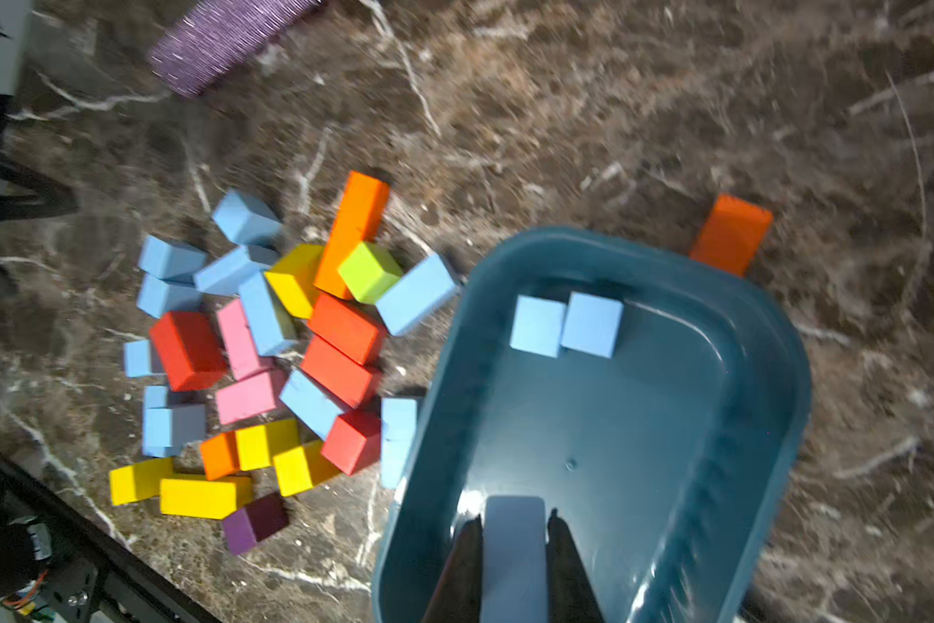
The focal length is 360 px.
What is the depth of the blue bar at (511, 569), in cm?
6.9
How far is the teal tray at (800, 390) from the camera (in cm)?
16.6
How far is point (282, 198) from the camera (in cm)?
31.1
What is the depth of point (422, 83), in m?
0.276
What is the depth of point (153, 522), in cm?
34.4
